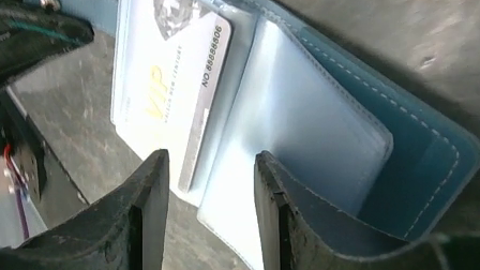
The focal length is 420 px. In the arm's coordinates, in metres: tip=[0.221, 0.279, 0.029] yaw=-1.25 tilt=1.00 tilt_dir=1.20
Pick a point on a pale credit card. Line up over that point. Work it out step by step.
Pale credit card: pixel (179, 38)
Going straight down, the gripper lands at: (236, 150)
Offset right in the picture ~ -0.024 m
Offset up in the picture ~ 0.040 m
Picture right, in the arm's axes = (cos(yaw), sin(yaw)) = (cos(-1.25), sin(-1.25)) = (0.315, -0.949)
Picture up, in the arm's axes = (-sin(yaw), cos(yaw)) = (0.949, 0.315)
Move = offset right * picture right + offset up * picture up = -0.024 * (0.315, -0.949) + 0.040 * (0.949, 0.315) = (0.030, 0.035) m
Goal = tip + move = (0.221, 0.279) + (0.030, 0.035) = (0.251, 0.314) m
Length of the move = sqrt(0.030**2 + 0.035**2) = 0.046 m
Lined up before moving (within 0.02 m)? 0.046 >= 0.02, so no
